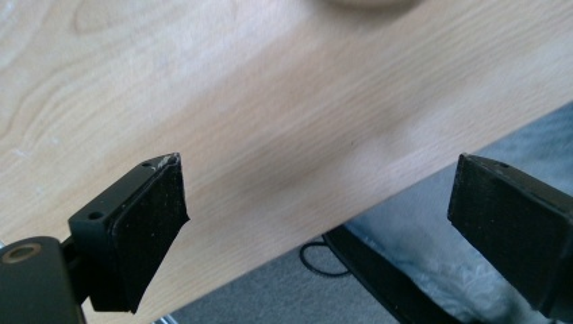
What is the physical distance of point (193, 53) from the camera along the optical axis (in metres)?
0.12

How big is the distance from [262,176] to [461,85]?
0.09 meters

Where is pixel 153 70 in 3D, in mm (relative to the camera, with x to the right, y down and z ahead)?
(-54, -37, 118)

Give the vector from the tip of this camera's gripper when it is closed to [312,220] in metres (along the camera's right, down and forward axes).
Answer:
(0.002, 0.019, 0.018)

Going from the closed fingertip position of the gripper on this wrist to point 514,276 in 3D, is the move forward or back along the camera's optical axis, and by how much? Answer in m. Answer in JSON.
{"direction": "back", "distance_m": 0.039}

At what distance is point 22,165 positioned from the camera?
0.439 ft

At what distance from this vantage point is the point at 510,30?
0.10 metres

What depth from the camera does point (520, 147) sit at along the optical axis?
0.425 ft

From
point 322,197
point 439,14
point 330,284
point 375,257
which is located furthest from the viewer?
point 330,284

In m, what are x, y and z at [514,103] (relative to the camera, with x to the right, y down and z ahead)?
(0.087, -0.023, 0.111)

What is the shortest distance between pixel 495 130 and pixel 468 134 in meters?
0.01

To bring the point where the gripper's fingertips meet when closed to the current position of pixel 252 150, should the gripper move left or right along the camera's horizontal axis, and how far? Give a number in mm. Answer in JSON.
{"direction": "left", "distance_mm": 24}

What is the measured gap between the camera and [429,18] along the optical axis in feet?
0.35

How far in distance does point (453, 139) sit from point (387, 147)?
0.03m

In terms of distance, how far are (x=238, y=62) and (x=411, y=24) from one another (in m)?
0.07

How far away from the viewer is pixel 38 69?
12.1 centimetres

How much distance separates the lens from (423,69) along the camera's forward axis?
111 mm

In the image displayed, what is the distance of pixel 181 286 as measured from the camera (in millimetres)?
148

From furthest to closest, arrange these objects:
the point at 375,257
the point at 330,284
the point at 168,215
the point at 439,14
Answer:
the point at 330,284
the point at 375,257
the point at 439,14
the point at 168,215

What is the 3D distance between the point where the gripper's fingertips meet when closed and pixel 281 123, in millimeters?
27

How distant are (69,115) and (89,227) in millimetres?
91

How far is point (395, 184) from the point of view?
0.12 meters

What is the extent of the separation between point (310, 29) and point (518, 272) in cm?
9.9

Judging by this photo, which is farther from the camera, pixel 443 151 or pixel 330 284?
pixel 330 284

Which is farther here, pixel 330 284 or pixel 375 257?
pixel 330 284

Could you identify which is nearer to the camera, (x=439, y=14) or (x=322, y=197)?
(x=439, y=14)

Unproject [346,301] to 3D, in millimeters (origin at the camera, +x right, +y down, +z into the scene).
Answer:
(187, 436, 912)
